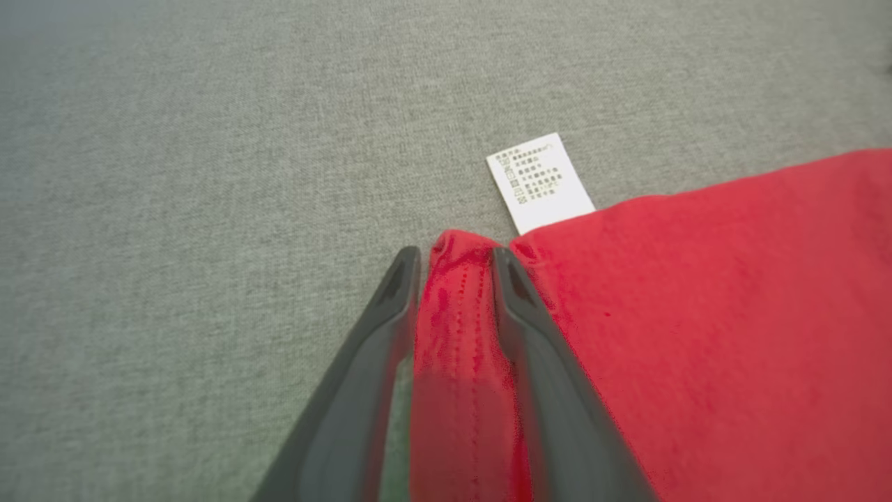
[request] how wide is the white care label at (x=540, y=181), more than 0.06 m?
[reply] No.
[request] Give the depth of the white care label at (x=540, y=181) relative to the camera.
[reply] 0.113 m.
